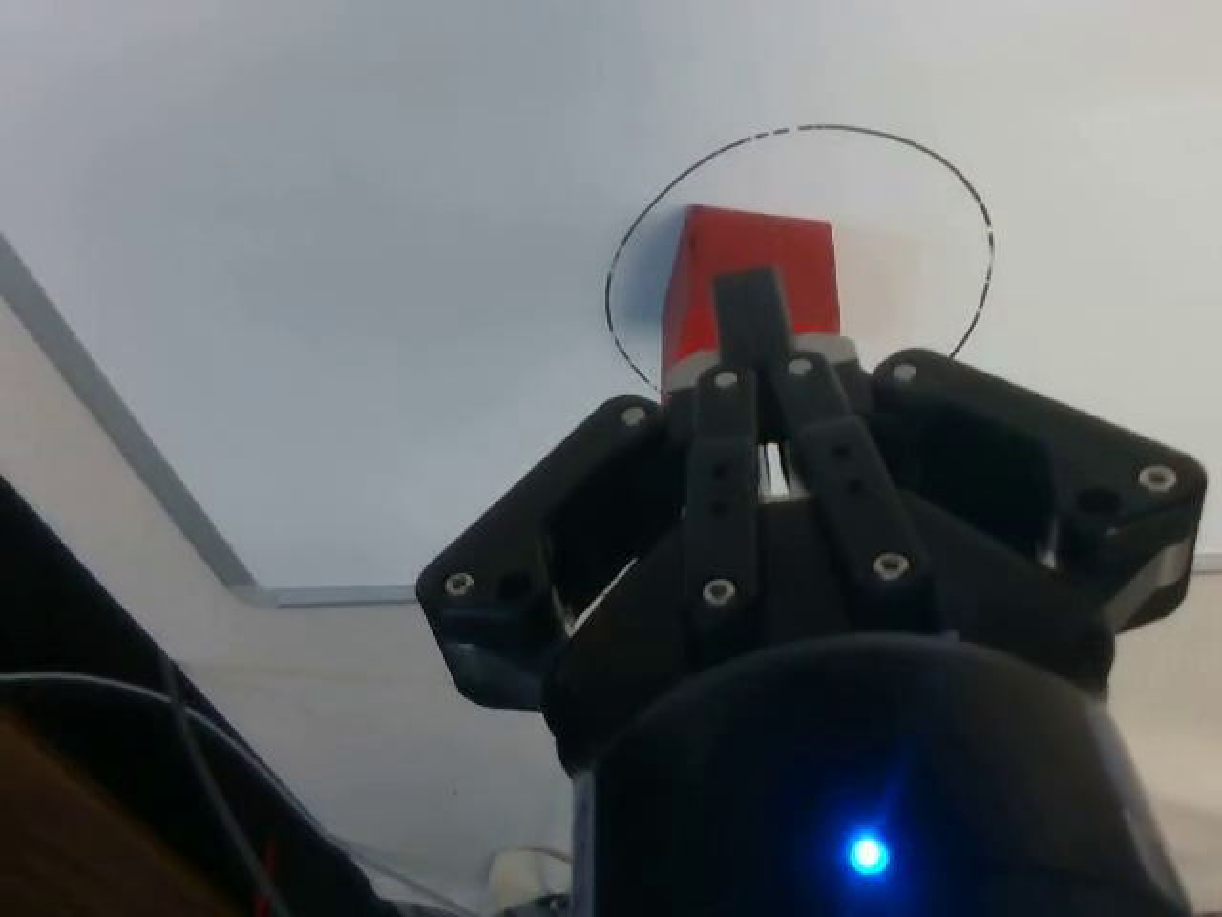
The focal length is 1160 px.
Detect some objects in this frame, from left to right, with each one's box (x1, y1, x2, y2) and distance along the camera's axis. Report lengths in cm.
whiteboard: [0, 0, 1222, 598], 42.3 cm
red block: [663, 206, 840, 378], 37.7 cm

